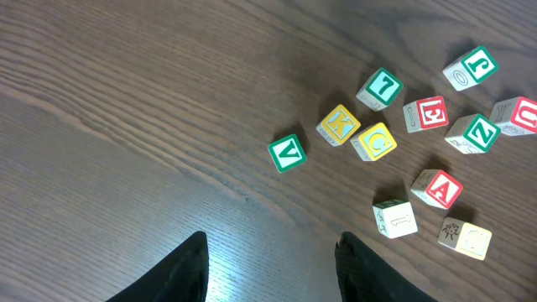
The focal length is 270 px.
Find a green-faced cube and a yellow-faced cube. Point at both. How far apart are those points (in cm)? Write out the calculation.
Green-faced cube: at (472, 134), depth ≈ 27.2 cm
Yellow-faced cube: at (338, 126), depth ≈ 27.1 cm
Gap in the image plane ≈ 13.7 cm
Depth gap = 27.2 − 27.1 = 0.1 cm
Straight-line distance = √(gap in the image plane² + depth gap²) = √(13.7² + 0.1²) = 13.7 cm
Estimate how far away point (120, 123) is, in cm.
30.0
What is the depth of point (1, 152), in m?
0.298
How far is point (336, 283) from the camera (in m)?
0.293
